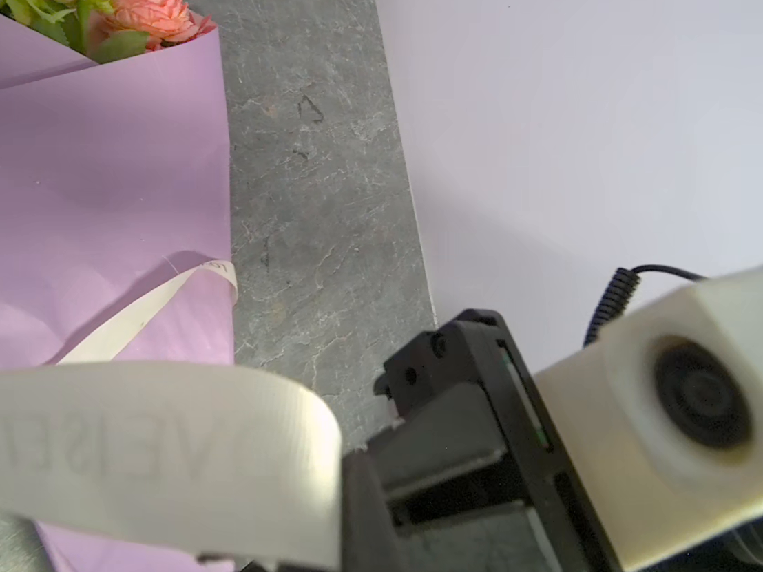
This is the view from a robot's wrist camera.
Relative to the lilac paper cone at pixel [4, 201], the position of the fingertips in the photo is lower.
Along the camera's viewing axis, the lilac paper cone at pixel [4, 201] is 27.6cm out.
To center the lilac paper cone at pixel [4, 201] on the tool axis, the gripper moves 19.2cm left and 2.6cm down.
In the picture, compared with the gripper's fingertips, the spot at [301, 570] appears lower.
